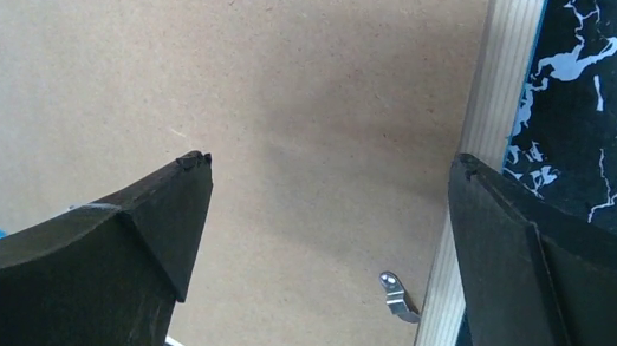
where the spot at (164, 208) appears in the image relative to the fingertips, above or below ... below
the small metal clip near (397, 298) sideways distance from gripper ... right 1 inch
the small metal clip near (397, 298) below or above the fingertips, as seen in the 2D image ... below
